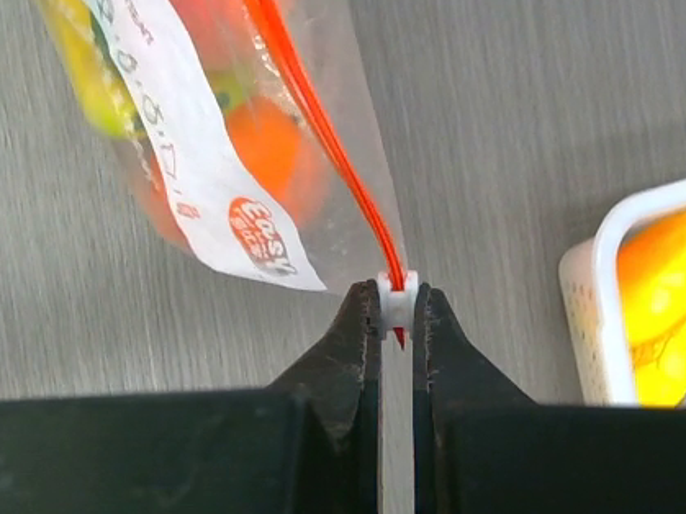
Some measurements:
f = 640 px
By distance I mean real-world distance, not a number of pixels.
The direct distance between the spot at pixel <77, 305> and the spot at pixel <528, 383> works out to 279 millimeters.
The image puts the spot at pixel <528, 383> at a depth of 424 millimeters.
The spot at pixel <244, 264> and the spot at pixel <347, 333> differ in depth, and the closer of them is the spot at pixel <347, 333>.
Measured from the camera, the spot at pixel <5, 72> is 346 millimeters away.
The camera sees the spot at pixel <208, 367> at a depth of 376 millimeters.
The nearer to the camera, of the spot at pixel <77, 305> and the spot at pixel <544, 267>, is the spot at pixel <77, 305>.
